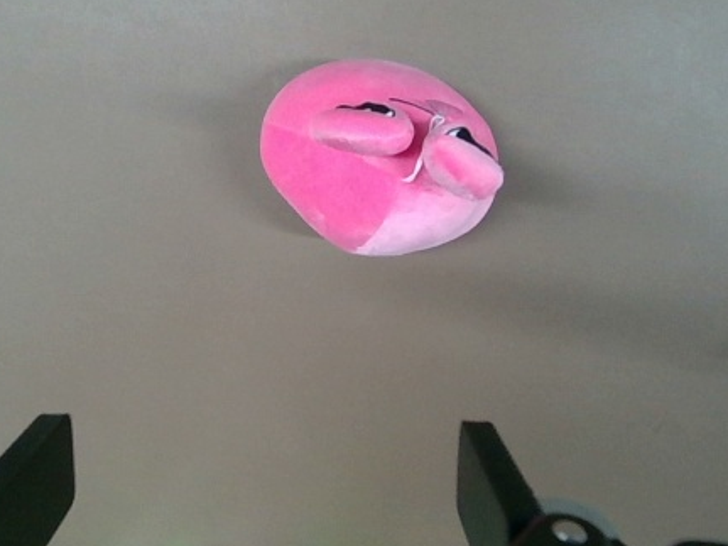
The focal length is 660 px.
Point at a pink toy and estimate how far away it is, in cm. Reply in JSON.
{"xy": [379, 154], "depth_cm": 40.4}
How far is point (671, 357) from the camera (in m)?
0.599
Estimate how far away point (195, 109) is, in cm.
58.3
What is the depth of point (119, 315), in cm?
62.8
